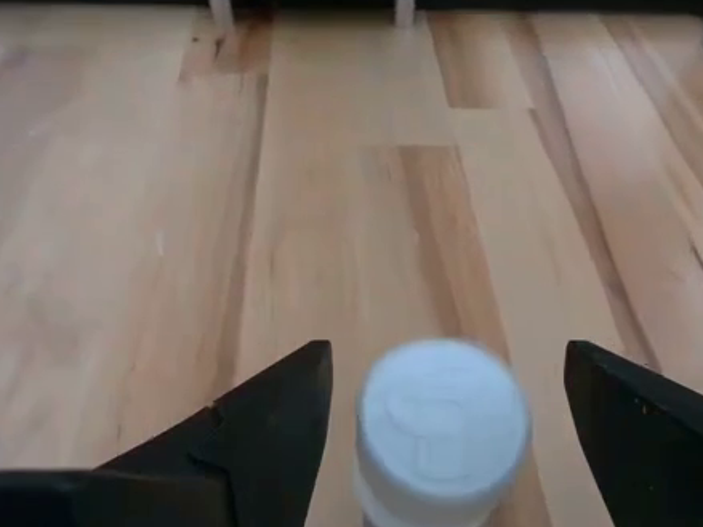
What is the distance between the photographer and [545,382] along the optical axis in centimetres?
16.8

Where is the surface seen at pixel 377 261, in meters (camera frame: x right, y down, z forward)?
(0.011, -0.001, 0.202)

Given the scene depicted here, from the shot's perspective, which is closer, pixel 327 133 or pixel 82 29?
pixel 327 133

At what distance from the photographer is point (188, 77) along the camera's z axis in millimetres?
280

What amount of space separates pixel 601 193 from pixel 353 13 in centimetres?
19.0

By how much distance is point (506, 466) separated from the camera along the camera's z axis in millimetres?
90

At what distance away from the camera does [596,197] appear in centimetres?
22.1

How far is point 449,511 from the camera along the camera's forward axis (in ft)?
0.299

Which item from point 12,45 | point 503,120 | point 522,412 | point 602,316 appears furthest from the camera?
point 12,45

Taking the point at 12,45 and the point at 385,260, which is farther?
the point at 12,45

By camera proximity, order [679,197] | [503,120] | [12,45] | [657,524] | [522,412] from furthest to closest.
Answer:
[12,45] → [503,120] → [679,197] → [522,412] → [657,524]

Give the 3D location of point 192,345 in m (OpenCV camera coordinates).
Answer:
(-0.053, 0.028, 0.182)

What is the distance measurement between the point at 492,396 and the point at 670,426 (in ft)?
0.113

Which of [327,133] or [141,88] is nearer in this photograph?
[327,133]

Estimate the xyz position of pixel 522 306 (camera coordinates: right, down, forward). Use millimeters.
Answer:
(64, 16, 187)

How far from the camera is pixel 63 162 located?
9.46 inches

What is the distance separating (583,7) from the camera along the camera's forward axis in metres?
0.325

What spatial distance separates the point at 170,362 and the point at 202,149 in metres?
0.107

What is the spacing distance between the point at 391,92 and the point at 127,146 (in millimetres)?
129

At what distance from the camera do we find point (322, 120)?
257mm

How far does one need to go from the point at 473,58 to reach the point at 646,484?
26.6cm

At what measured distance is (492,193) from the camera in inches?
8.84

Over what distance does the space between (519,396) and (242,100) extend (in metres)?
0.218
